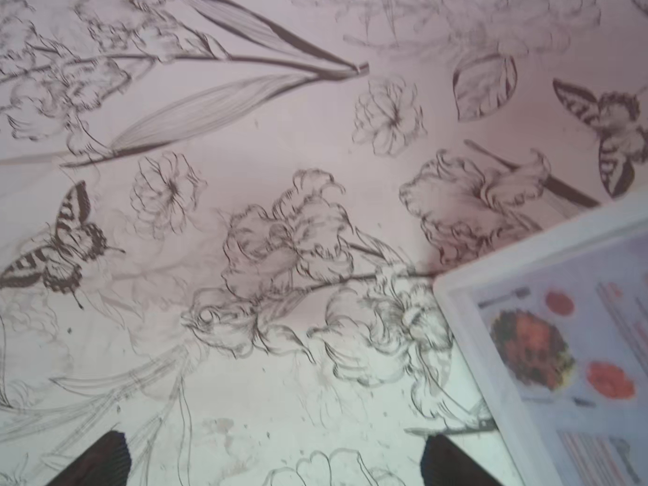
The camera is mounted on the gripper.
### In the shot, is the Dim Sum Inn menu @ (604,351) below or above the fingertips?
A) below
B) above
B

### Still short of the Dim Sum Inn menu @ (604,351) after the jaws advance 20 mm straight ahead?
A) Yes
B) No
A

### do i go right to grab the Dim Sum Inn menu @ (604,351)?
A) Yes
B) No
A

